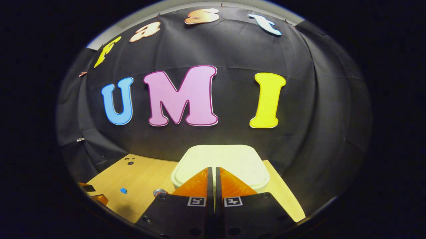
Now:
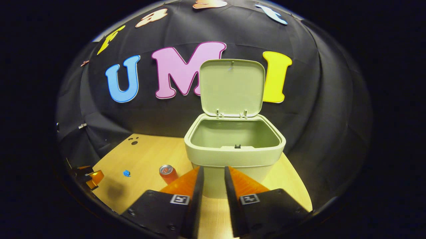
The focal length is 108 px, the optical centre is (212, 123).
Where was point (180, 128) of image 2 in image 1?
[174, 154]
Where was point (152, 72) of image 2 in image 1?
[144, 98]
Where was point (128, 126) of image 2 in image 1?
[124, 147]
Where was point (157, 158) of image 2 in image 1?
[152, 180]
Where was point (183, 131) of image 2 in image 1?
[177, 157]
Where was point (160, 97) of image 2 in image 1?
[153, 124]
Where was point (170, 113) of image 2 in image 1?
[164, 139]
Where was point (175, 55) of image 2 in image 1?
[166, 81]
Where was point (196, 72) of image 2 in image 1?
[187, 101]
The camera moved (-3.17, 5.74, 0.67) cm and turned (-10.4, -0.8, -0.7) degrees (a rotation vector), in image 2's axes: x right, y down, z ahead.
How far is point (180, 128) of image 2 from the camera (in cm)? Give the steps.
In image 1: (174, 154)
Lens distortion: too large to triangulate
Estimated depth ≈ 62.5 cm
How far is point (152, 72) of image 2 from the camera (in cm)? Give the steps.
In image 1: (144, 98)
Lens distortion: too large to triangulate
Estimated depth ≈ 40.7 cm
